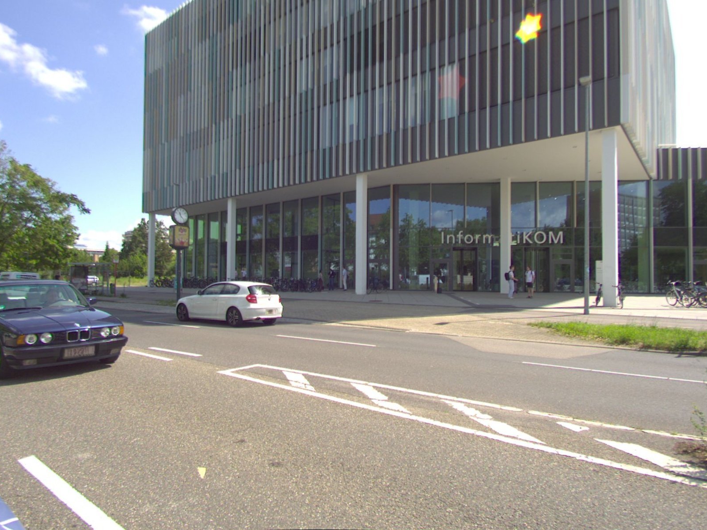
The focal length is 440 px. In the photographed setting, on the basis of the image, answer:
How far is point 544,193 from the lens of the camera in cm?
3706

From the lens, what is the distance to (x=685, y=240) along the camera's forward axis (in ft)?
105

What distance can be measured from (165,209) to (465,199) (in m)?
29.8

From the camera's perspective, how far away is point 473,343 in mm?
10677

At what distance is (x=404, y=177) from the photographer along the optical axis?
30.7 meters

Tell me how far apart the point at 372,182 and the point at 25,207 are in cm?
3708

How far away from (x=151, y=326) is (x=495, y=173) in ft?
79.0

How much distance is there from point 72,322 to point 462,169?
25.6m

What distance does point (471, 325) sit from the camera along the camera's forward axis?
1448 centimetres

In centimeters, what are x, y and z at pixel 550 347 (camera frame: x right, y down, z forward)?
(438, 179, 1020)

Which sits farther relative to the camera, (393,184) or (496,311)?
(393,184)

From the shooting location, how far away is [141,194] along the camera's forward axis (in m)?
47.3

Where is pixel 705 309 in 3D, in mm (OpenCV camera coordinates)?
(14735, 1829, 19642)

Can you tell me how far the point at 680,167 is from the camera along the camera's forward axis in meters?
32.0

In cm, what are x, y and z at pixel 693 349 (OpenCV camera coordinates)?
(717, 173, 987)

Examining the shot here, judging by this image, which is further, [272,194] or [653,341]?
[272,194]

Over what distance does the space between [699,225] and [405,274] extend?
790 inches

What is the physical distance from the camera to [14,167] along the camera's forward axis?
47.8m

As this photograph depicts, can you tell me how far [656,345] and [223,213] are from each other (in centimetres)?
4215

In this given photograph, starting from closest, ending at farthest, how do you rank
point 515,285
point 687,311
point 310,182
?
point 687,311
point 515,285
point 310,182

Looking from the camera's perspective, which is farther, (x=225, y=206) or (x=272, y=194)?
(x=225, y=206)

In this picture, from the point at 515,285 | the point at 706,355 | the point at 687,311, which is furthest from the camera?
the point at 515,285

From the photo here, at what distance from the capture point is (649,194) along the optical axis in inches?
1269
